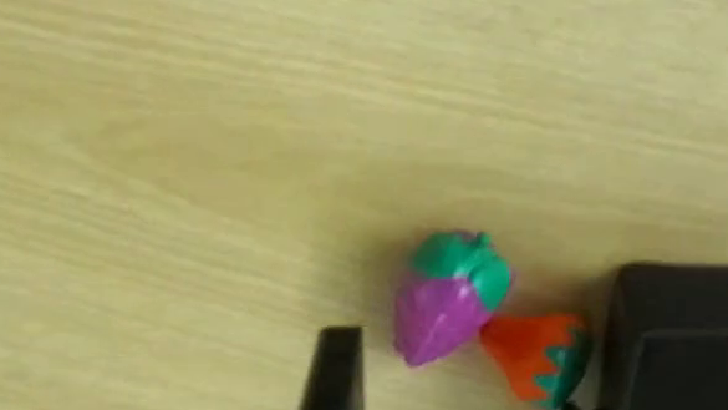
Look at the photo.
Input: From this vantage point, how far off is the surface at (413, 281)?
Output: About 390mm.
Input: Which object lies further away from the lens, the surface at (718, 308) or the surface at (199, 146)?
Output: The surface at (199, 146).
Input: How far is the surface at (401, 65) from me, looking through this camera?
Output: About 395mm.
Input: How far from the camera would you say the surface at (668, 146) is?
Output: About 385mm.
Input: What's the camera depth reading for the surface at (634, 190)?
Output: About 394mm.
